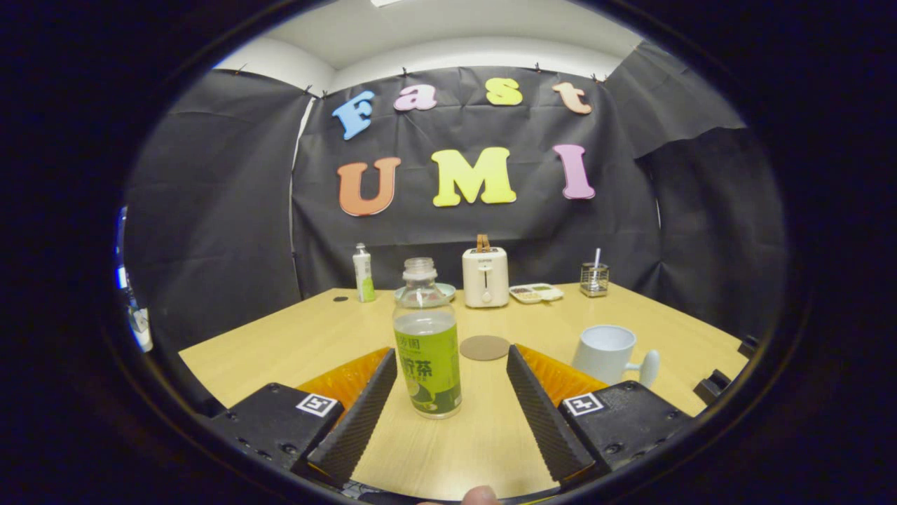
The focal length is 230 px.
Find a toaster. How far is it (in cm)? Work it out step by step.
Pixel: (484, 276)
Edge pixels: (463, 277), (507, 275)
Apparent size = √((507 − 463)² + (277 − 275)²) = 44 px
Real size ≈ 12.2 cm
Depth = focal length × real size ÷ apparent size = 230 × 12.2 ÷ 44 = 63.8 cm
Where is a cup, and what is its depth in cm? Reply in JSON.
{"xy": [606, 353], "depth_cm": 18.1}
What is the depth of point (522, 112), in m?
0.85
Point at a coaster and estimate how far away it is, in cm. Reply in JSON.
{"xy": [484, 347], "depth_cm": 36.8}
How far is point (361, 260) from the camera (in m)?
0.68
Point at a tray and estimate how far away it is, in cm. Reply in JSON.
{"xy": [535, 292], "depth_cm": 66.8}
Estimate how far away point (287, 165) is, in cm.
79.2
